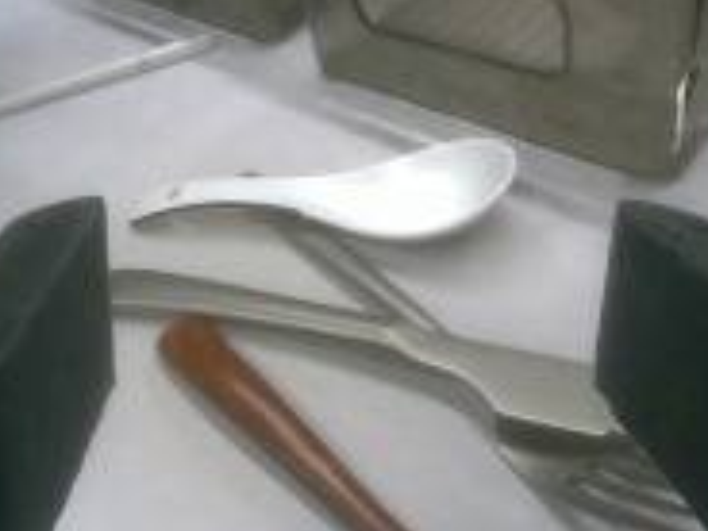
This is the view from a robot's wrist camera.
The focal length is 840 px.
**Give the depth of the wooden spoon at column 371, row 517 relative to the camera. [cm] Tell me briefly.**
About 20.1 cm from the camera.

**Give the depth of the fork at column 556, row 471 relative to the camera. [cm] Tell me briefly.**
About 20.5 cm from the camera.

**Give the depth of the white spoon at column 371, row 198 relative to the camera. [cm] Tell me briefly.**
About 27.1 cm from the camera.

